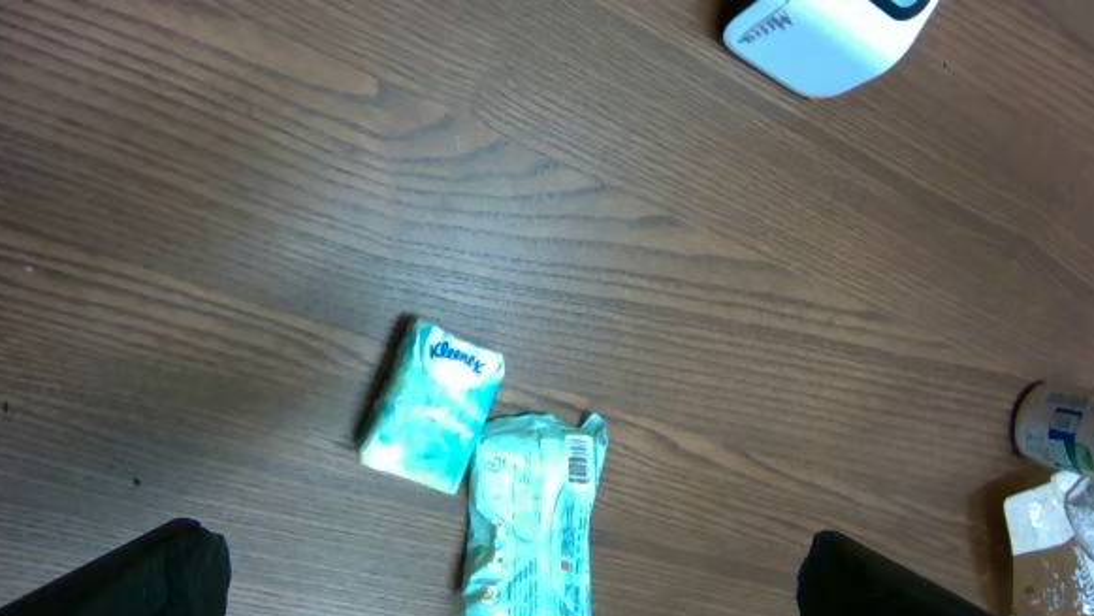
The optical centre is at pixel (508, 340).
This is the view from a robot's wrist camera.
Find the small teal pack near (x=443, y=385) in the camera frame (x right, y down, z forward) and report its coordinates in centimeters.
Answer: -3.0, 2.2, 29.7
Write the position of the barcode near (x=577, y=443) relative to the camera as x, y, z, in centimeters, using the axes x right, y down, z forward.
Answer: 3.8, 5.7, 33.2
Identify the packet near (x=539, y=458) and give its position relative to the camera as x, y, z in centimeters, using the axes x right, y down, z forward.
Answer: 1.7, 6.3, 32.3
